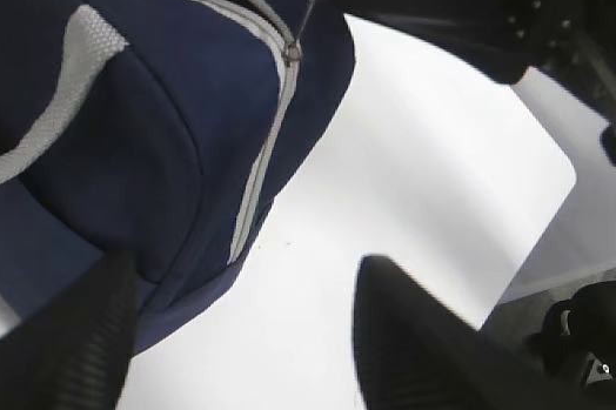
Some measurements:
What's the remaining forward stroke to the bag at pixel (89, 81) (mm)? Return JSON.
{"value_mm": 86}
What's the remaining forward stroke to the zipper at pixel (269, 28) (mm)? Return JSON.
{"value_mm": 105}
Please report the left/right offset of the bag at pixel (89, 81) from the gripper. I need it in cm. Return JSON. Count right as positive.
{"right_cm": -5.2}
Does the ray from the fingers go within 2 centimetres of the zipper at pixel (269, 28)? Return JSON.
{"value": false}
